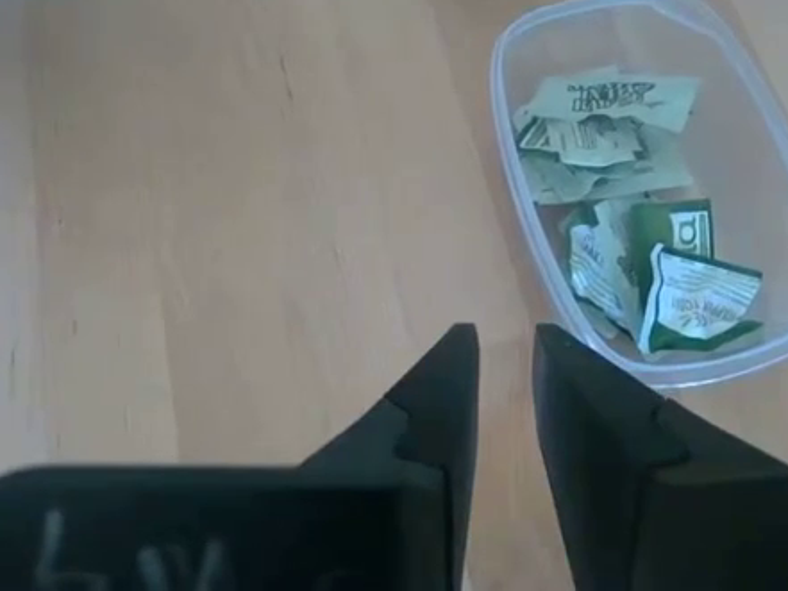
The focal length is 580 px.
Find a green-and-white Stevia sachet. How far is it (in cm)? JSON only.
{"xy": [703, 290], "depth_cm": 21.1}
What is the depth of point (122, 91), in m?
0.26
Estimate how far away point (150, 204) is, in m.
0.24
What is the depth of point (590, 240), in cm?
21.9
